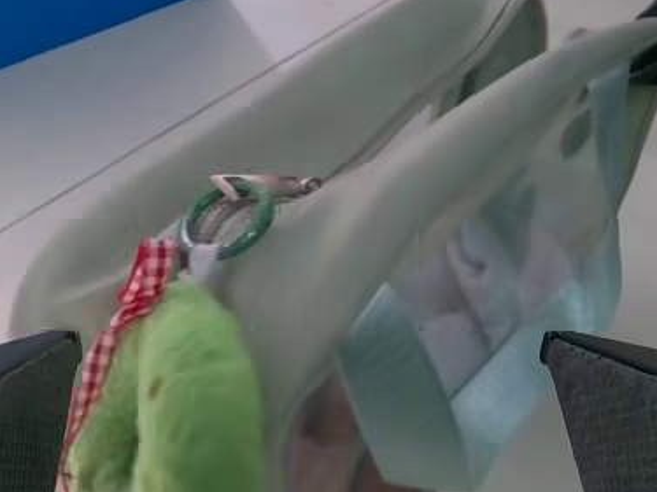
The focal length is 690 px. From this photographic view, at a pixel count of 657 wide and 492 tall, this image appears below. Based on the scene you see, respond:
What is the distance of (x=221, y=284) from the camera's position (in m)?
0.146

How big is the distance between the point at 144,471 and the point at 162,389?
1.5 cm

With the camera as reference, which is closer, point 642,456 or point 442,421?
point 642,456

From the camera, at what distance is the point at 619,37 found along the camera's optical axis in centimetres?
22.8

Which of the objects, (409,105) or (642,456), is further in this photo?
(409,105)

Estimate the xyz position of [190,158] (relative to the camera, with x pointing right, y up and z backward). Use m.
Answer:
(-0.039, 0.024, -0.194)

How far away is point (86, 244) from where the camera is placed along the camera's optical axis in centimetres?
17.1

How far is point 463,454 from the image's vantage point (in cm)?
18.7

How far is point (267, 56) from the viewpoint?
535 millimetres

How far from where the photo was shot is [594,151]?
245 millimetres

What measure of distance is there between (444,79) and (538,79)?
5.5 centimetres

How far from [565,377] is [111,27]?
0.530 meters

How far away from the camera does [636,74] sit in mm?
260

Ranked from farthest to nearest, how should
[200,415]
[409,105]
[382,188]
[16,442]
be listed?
[409,105]
[382,188]
[200,415]
[16,442]

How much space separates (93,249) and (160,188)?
0.087 ft

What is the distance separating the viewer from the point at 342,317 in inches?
5.63

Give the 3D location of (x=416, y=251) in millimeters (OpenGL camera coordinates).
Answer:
(19, -1, -160)

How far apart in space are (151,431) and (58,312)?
55 millimetres

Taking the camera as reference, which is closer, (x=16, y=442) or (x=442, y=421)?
(x=16, y=442)

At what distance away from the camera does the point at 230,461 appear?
0.396 ft

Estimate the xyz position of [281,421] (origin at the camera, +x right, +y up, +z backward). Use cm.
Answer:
(-0.9, -3.5, -13.7)

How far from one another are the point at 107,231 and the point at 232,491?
3.24 inches

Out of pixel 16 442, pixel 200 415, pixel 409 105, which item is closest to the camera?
pixel 16 442
